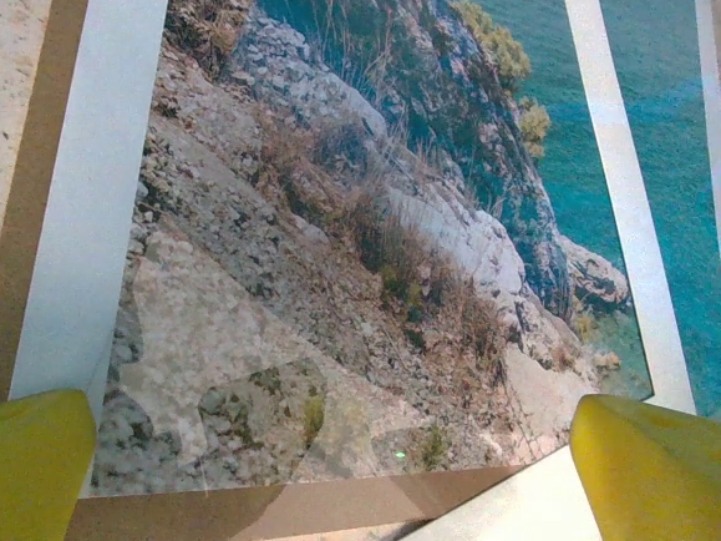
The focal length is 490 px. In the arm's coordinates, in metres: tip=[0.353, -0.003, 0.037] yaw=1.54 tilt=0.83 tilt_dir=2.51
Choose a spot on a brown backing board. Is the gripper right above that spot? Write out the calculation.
Brown backing board: at (299, 507)
Spot straight below the gripper: (272, 402)
Offset right in the picture ≈ 0.008 m
Offset up in the picture ≈ -0.025 m
Picture right, in the arm's axes = (cos(yaw), sin(yaw)) = (cos(1.54), sin(1.54)) = (0.031, 1.000)
Picture up, in the arm's axes = (-sin(yaw), cos(yaw)) = (-1.000, 0.031)
Move = offset right × picture right + offset up × picture up = 0.008 × (0.031, 1.000) + (-0.025) × (-1.000, 0.031) = (0.025, 0.007) m
Target = tip + move = (0.353, -0.003) + (0.025, 0.007) = (0.378, 0.004) m
Distance to move = √(0.025² + 0.007²) = 0.026 m
Lined up (within 0.02 m)? 0.026 ≥ 0.02, so no
